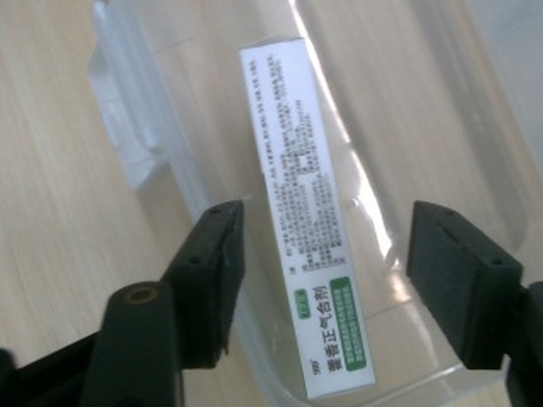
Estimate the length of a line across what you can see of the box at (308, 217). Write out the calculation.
Actual size ≈ 2.7 cm
Edges: (274, 224), (340, 211)
Size in pixels = √((340 − 274)² + (224 − 211)²) = 67 px
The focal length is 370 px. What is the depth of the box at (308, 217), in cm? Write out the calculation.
Distance from the camera = focal length × actual size ÷ size in pixels = 370 × 2.7 ÷ 67 = 14.9 cm
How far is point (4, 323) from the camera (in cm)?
23.5
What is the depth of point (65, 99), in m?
0.240
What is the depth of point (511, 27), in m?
0.248
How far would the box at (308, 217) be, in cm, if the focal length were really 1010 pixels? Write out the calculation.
Distance from the camera = focal length × actual size ÷ size in pixels = 1010 × 2.7 ÷ 67 = 40.7 cm
